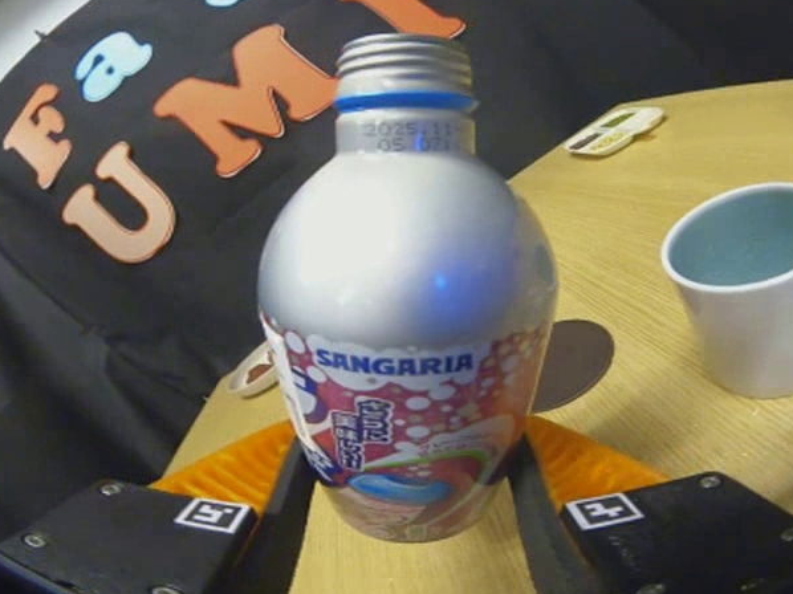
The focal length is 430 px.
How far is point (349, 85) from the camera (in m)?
0.082
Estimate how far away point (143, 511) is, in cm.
6.7
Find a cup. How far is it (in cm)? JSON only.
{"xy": [764, 289], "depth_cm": 9.2}
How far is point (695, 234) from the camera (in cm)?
14.6
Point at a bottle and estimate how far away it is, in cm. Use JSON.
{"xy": [406, 302], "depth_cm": 7.4}
